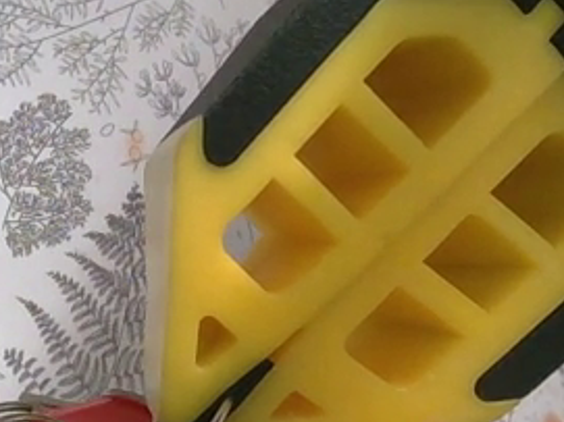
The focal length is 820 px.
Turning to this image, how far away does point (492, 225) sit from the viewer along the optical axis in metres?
0.091

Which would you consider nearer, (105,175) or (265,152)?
(265,152)

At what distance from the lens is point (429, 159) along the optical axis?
0.290ft

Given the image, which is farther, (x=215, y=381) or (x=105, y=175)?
(x=105, y=175)

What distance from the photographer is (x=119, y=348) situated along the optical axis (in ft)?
1.161

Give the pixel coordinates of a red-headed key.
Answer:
[88,416]

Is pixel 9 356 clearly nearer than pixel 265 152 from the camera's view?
No

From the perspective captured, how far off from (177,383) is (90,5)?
32.3 centimetres

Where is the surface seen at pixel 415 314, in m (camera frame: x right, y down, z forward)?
(0.015, 0.012, 0.097)

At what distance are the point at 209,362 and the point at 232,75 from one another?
0.033 meters

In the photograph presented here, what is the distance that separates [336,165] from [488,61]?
2.0 cm

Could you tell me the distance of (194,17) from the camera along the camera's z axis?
0.433 metres

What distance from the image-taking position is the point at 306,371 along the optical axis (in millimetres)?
95

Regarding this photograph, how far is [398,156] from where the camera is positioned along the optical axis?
3.47 inches

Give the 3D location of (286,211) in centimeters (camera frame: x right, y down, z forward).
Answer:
(0.0, 0.0, 9.2)

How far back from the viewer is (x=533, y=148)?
0.293ft

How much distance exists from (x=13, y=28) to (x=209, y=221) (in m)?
0.296

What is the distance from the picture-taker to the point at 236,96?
0.086 meters
